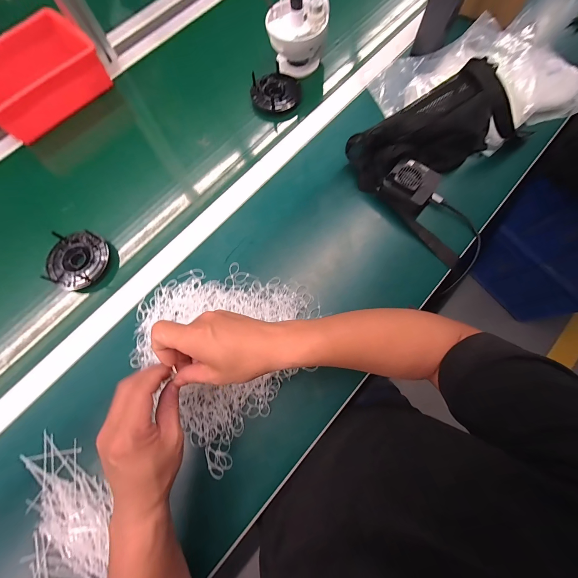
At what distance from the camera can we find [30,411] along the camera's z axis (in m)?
0.387

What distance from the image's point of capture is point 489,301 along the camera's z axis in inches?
46.03

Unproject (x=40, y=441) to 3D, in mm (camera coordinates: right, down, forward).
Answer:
(-362, 223, 378)

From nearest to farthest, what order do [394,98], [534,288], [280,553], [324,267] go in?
[280,553], [324,267], [394,98], [534,288]

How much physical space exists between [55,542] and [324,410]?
0.395m

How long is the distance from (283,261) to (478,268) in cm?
108.5

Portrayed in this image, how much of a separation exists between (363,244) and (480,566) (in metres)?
0.377

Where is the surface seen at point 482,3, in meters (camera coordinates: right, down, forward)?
(0.385, -0.567, 0.515)

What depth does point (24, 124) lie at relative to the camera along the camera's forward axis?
0.501 m

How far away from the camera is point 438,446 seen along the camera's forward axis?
0.790ft

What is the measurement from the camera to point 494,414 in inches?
8.81

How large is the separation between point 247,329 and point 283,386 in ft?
0.528

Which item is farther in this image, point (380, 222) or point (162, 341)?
point (380, 222)

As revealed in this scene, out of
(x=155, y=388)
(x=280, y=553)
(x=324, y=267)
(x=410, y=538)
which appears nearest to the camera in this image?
(x=410, y=538)

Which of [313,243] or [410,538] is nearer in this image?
[410,538]

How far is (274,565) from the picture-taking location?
284 millimetres

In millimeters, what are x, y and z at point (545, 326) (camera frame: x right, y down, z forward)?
(1020, 150, 1028)

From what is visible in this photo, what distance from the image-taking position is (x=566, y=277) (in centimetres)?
85.8

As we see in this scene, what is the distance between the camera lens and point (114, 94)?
2.038 ft

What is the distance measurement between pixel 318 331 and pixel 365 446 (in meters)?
0.154

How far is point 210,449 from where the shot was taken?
1.199ft

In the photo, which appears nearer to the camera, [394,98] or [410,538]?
[410,538]

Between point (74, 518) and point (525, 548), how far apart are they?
1.624ft
